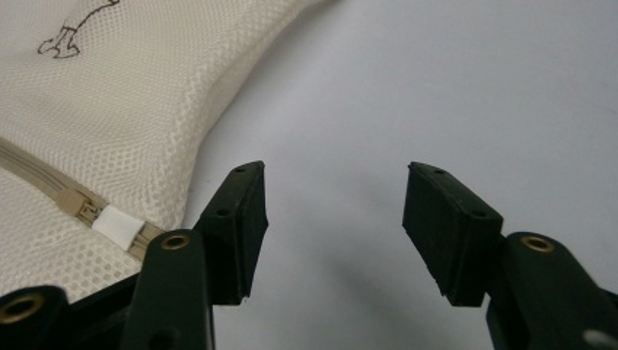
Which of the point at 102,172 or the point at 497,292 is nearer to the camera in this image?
the point at 497,292

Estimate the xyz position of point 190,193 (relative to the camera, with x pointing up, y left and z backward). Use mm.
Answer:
(-10, 62, -167)

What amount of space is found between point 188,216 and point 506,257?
0.139 m

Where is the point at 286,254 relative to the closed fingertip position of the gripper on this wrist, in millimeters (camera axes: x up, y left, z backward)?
(-30, 19, -31)

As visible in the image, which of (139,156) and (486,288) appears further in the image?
(139,156)

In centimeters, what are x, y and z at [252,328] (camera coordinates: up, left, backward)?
(-6.3, 2.3, -12.9)

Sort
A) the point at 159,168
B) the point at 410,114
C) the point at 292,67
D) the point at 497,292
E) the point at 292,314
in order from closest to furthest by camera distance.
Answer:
the point at 497,292 → the point at 292,314 → the point at 159,168 → the point at 410,114 → the point at 292,67

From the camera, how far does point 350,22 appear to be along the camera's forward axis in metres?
0.226

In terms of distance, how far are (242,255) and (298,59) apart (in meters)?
0.168

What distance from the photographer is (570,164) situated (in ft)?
0.493

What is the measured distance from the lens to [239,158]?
0.572 ft

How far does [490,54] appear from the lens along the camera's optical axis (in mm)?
194

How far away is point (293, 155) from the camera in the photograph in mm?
171

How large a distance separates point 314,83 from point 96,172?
0.435 ft

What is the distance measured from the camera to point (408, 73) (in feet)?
0.635

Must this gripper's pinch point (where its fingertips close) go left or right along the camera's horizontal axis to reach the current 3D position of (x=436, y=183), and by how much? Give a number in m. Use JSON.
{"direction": "right", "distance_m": 0.026}

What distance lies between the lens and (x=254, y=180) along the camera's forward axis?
0.090 meters

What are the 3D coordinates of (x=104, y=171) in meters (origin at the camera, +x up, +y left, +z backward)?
(0.002, 0.109, -0.169)

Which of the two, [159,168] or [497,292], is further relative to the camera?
[159,168]

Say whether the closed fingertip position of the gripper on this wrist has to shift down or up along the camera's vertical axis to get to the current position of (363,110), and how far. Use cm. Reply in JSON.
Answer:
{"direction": "up", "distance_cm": 4.4}

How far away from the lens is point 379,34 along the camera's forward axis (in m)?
0.216

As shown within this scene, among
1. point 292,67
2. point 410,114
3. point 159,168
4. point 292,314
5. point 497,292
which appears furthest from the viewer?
point 292,67

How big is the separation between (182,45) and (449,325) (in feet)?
0.722

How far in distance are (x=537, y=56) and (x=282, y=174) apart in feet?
0.554

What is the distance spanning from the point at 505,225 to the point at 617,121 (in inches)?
3.44

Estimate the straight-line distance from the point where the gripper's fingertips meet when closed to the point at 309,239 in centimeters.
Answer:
4.1

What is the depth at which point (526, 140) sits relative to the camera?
0.159m
